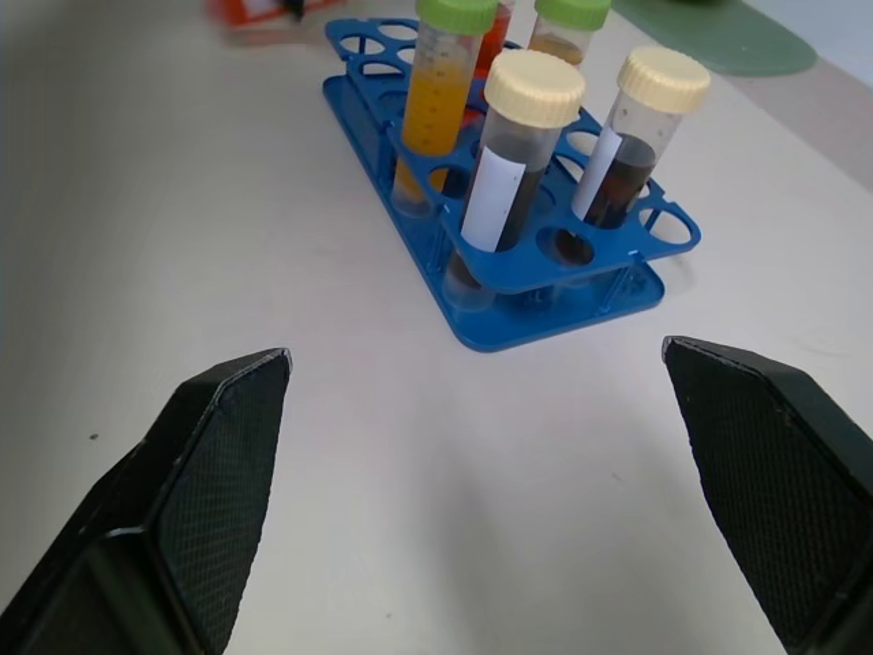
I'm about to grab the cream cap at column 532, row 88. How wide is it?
3.2cm

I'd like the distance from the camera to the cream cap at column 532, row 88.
17.9cm

